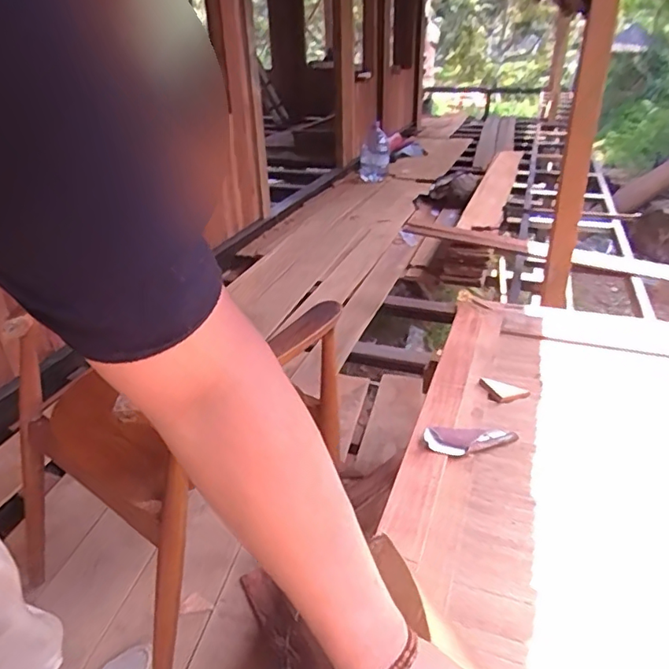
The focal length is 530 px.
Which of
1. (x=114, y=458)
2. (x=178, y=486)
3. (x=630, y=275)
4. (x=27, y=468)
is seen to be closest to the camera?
(x=178, y=486)

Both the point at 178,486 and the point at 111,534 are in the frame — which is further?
the point at 111,534

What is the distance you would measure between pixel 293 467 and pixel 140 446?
78.0cm

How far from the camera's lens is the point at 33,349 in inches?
42.68

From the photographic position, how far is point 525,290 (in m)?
2.673

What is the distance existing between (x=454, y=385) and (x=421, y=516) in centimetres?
34.7

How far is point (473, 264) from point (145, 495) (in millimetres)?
2050

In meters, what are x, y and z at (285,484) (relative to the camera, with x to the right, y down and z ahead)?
(-0.029, 0.089, 0.313)

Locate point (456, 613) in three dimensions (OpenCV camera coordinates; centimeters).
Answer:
(14.6, 33.3, 63.2)

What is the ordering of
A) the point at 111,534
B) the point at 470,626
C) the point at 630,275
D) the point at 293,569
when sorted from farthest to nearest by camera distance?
the point at 630,275 → the point at 111,534 → the point at 470,626 → the point at 293,569

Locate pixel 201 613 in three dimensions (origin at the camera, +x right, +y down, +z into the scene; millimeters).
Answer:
(-293, 616, 1171)

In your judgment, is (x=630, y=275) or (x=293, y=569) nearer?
(x=293, y=569)

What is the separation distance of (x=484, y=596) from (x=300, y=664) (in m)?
0.577

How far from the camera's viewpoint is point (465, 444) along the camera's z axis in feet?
2.784

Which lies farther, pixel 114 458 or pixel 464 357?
pixel 464 357

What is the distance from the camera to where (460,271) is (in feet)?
8.870

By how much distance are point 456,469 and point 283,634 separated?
0.567 metres

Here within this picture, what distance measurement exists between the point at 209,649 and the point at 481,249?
1941mm

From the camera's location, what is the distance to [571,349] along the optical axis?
1181mm

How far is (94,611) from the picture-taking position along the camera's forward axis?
1.242 meters

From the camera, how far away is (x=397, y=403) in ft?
6.051

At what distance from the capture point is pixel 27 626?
22.73 inches

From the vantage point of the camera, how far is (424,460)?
83.5 cm
